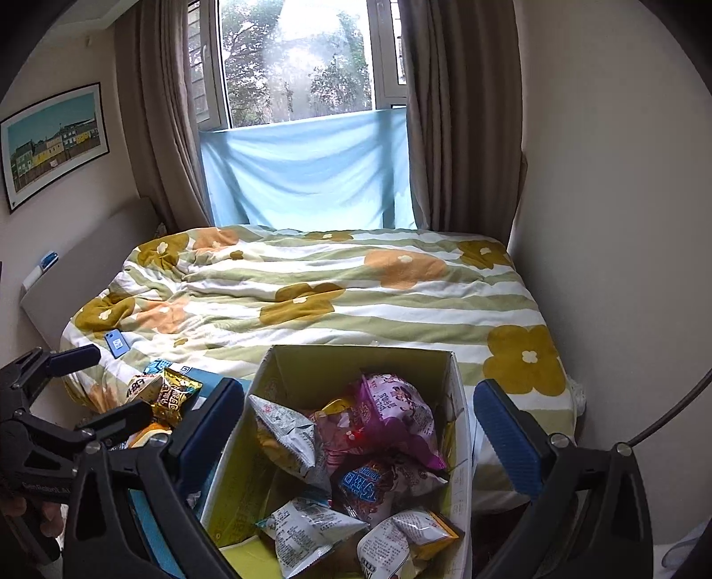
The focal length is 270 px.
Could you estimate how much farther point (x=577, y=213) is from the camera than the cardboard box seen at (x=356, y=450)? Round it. Point (x=577, y=213) sits 36 cm further back.
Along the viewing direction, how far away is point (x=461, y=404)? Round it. 28 cm from the camera.
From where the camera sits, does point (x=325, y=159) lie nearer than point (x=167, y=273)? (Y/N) N
